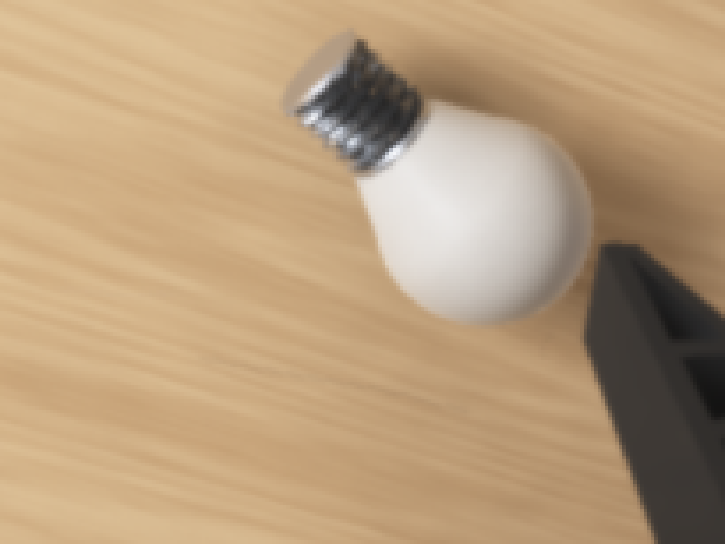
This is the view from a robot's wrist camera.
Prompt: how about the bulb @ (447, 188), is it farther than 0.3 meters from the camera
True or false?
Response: false

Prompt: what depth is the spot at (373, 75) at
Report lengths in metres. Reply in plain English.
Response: Close to 0.166 meters.

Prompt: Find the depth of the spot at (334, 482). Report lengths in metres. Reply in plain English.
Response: Somewhere near 0.203 meters.

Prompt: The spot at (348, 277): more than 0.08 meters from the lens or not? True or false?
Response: true

